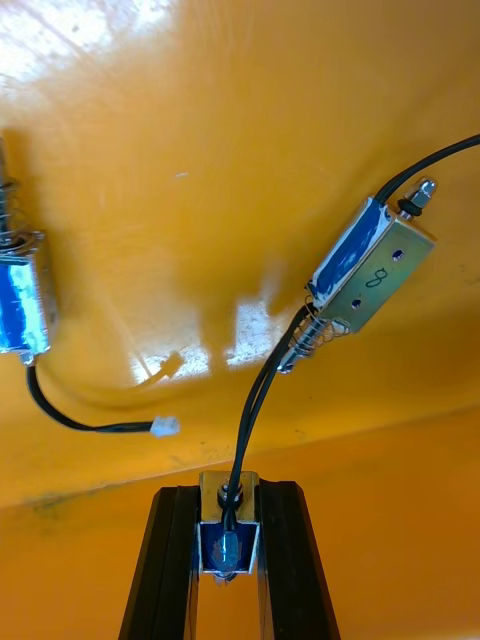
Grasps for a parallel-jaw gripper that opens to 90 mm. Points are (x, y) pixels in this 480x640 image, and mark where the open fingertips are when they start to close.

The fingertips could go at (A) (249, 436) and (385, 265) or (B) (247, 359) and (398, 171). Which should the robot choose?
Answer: B

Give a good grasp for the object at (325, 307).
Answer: [[272, 259], [381, 316]]

